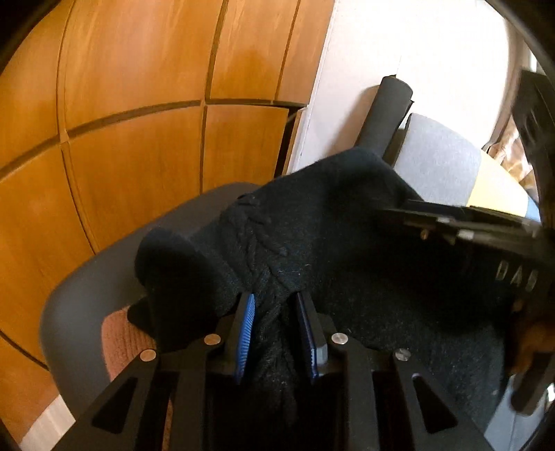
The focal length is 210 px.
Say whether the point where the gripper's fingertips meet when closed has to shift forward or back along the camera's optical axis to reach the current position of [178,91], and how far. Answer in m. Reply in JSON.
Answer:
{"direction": "forward", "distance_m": 0.235}

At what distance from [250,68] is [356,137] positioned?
0.700 m

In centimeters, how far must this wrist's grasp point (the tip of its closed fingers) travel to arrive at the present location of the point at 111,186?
44.3

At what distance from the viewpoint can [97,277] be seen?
22.9cm

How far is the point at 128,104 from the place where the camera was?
28.7 centimetres

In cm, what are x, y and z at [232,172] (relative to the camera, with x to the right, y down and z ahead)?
(-14.1, -23.7, 70.0)

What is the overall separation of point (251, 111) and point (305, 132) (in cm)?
59.5

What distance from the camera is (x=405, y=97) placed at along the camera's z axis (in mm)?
651

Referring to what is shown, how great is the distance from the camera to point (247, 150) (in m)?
0.705

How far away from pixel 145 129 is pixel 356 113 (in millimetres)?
992

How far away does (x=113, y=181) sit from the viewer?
13.90 inches

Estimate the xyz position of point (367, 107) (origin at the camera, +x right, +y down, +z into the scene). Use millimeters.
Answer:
(481, -685, 859)

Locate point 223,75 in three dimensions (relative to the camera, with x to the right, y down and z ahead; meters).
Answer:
(-0.137, -0.454, 0.440)

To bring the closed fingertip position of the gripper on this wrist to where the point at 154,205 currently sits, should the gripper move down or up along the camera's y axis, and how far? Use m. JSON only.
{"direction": "up", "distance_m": 0.129}

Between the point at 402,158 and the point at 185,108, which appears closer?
the point at 185,108

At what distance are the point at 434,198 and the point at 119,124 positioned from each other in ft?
3.432

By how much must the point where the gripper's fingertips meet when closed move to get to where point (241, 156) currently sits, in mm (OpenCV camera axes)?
(-109, -331, 569)

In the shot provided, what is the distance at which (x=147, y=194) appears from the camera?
17.89 inches

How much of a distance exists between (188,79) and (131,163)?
23.7 centimetres

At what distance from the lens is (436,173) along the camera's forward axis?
2.131ft

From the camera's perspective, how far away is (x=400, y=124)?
721 millimetres

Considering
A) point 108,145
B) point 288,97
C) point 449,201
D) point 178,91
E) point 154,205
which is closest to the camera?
point 108,145

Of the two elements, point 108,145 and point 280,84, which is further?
point 280,84

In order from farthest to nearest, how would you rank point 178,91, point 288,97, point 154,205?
point 288,97
point 154,205
point 178,91

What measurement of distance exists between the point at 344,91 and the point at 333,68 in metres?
0.149

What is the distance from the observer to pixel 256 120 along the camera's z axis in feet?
2.145

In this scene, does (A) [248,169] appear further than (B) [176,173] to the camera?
Yes
